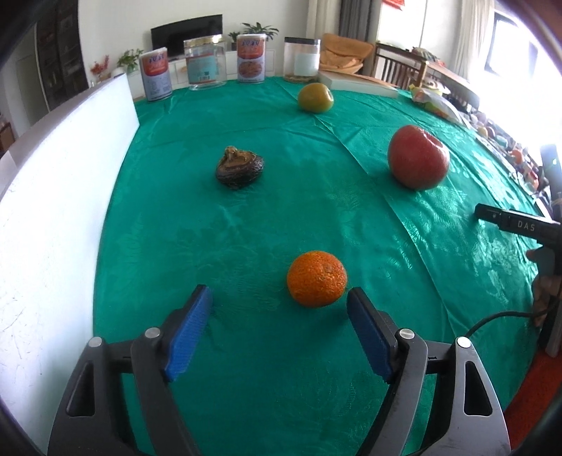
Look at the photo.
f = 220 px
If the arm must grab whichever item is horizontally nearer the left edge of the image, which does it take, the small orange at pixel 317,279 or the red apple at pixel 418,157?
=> the small orange
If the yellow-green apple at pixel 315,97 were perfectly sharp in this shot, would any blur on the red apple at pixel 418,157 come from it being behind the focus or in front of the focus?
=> in front of the focus
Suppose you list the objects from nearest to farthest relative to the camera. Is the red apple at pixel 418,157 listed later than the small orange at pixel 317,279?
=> yes
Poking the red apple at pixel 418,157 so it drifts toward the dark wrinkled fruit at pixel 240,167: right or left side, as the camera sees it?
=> right
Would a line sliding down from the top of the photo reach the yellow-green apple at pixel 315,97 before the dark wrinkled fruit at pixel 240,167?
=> yes
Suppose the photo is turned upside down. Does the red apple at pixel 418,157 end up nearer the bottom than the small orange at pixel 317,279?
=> yes
